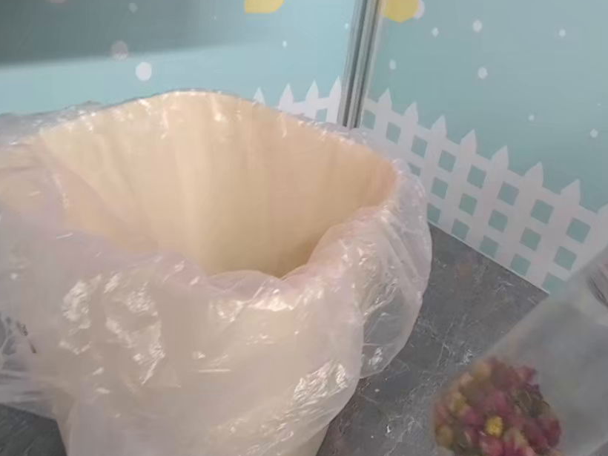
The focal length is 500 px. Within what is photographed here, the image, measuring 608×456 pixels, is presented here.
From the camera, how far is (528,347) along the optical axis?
0.705ft

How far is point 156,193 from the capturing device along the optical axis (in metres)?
0.406

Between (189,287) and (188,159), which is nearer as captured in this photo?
(189,287)

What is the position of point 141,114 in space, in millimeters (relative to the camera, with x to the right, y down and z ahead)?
(-114, -77, 386)

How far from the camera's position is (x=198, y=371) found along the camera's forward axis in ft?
0.664

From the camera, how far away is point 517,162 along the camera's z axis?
29.36 inches

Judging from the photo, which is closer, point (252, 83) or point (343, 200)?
point (343, 200)

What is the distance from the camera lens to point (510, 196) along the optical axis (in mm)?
769

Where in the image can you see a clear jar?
(577, 351)

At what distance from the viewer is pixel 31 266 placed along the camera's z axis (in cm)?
22.9

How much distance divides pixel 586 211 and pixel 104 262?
0.690m

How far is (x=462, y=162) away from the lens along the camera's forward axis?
81.7 centimetres

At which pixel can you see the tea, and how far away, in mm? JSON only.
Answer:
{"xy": [497, 426], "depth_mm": 217}

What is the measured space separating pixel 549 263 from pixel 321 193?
20.44 inches

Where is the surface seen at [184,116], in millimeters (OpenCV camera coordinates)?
(-91, -82, 417)

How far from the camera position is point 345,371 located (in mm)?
250

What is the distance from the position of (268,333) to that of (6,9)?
0.480 m

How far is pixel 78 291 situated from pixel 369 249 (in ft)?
0.440

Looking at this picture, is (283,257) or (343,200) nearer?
(343,200)
